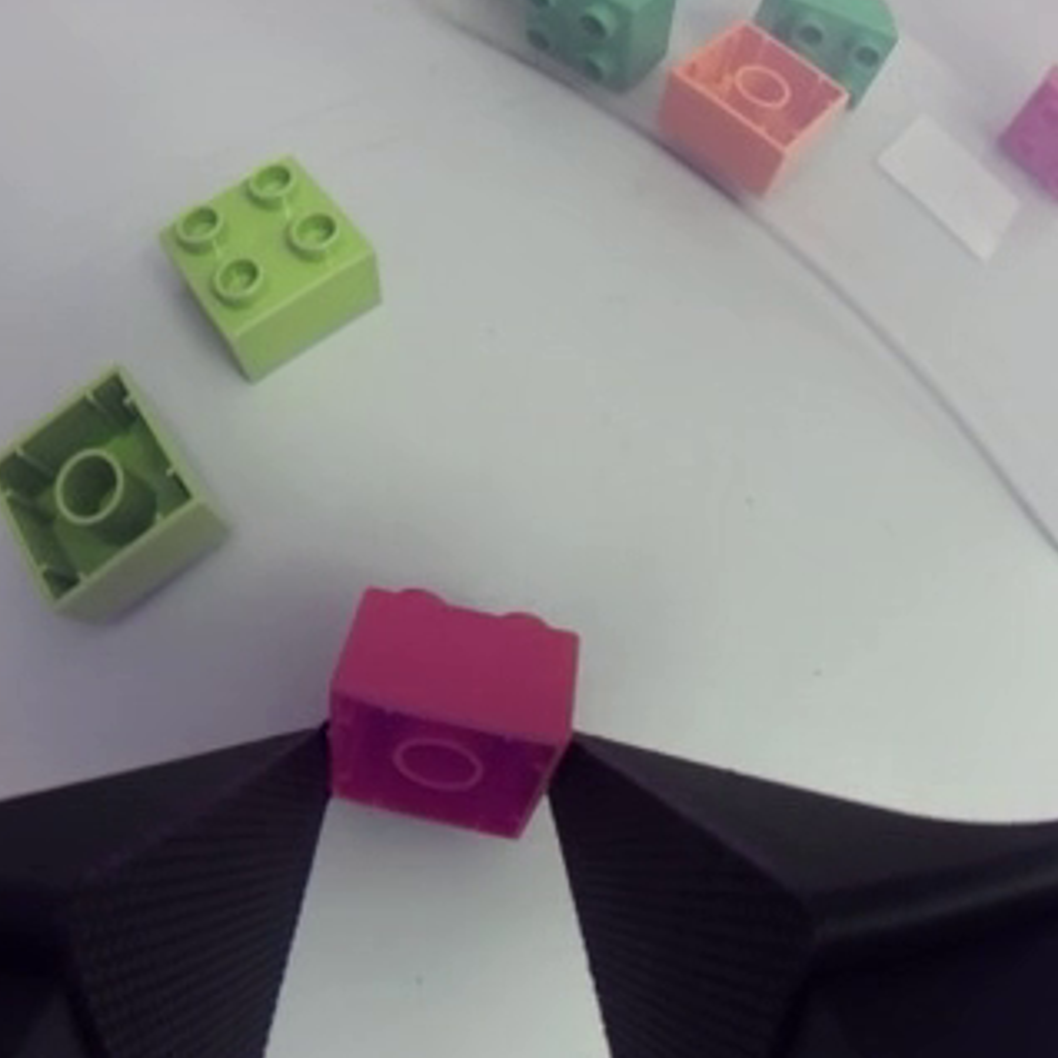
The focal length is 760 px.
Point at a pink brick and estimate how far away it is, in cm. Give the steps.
Position in the image: (454, 683)
Opposite edges: (332, 684), (566, 737)
Apparent size = sqrt((566 - 332)^2 + (737 - 684)^2) = 240 px
True size: about 3.7 cm
Depth = focal length * true size / apparent size = 760 * 3.7 / 240 = 11.7 cm
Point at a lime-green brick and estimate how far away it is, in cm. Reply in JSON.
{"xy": [267, 251], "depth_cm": 12.9}
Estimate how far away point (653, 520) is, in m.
0.137
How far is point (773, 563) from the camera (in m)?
0.135
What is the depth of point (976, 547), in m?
0.136
